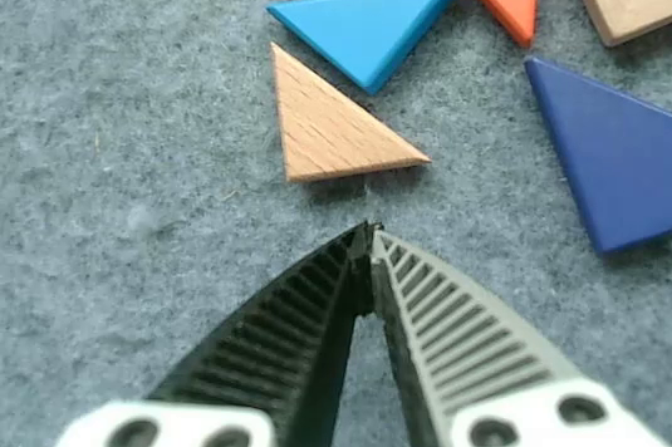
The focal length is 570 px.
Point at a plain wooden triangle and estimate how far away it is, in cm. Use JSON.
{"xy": [329, 124], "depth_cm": 13.3}
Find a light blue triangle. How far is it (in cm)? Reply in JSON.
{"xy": [366, 25], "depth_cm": 13.4}
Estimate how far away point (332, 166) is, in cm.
13.2
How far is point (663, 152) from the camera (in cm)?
12.1
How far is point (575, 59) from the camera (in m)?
0.14
